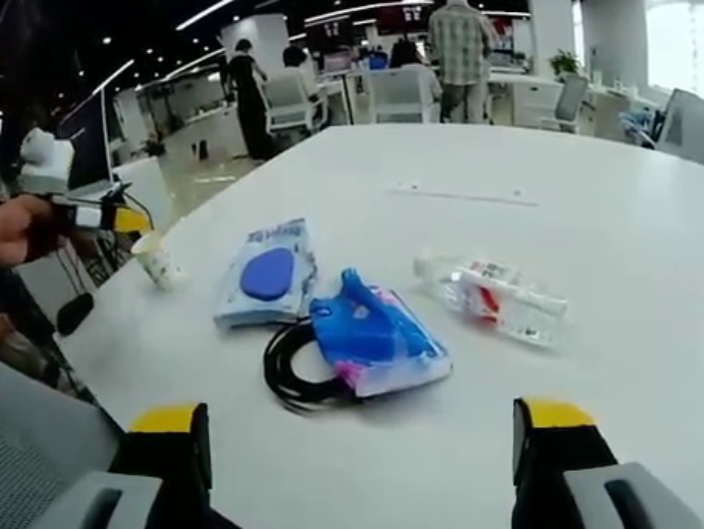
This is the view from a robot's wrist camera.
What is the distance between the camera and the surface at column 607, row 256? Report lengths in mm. ~351 millimetres
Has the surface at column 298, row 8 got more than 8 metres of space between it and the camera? no
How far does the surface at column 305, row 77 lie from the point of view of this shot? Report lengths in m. ~2.68 metres
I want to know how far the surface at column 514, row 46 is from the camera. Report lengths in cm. ~440 centimetres
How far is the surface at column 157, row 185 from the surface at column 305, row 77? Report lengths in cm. ~172 centimetres
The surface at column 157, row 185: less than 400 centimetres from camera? yes
